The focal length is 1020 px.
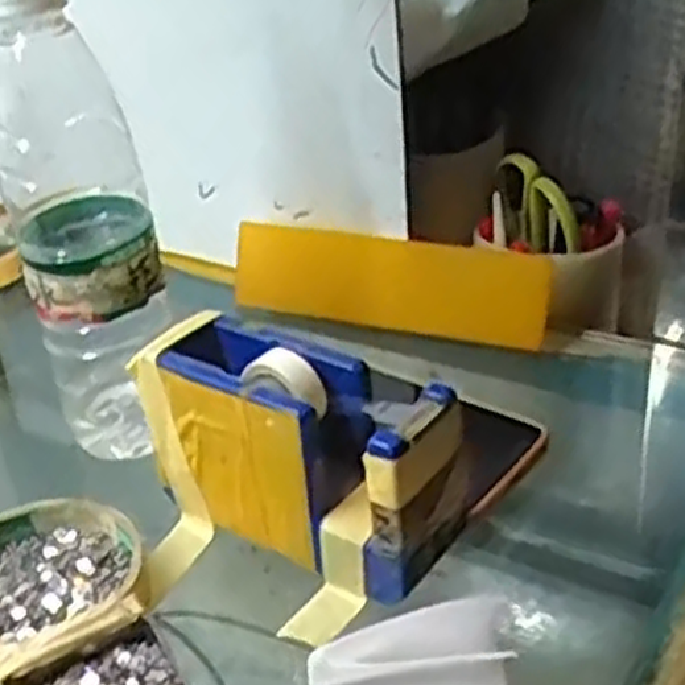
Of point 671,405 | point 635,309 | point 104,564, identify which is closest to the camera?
point 104,564

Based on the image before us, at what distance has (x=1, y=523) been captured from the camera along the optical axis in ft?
1.402

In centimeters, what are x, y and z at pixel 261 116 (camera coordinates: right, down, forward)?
(-4.7, -13.2, 60.0)

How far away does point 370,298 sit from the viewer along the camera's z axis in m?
0.594

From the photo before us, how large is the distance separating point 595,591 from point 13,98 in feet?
1.414

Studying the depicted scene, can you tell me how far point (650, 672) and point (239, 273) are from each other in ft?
1.169

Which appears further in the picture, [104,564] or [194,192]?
[194,192]

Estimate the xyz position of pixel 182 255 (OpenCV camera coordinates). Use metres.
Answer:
(-0.107, -0.058, 0.680)

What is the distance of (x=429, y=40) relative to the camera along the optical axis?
1.810 ft

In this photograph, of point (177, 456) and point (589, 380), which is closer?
point (177, 456)

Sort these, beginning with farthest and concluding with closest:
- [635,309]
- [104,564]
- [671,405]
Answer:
1. [635,309]
2. [671,405]
3. [104,564]

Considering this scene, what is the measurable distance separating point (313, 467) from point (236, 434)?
3.7 centimetres

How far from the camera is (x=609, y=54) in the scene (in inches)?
23.59

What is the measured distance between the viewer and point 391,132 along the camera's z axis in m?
0.547

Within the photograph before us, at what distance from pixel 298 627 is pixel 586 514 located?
338mm

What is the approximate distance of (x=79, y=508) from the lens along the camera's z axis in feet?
1.437

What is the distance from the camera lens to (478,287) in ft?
1.834

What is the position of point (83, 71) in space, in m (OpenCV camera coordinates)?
(-0.111, -0.116, 0.437)

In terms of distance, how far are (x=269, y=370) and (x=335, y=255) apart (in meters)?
0.206

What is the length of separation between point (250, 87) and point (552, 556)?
34.1 centimetres

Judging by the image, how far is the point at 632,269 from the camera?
612 mm

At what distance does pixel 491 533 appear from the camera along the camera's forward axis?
66.6 cm

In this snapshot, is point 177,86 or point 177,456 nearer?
point 177,456
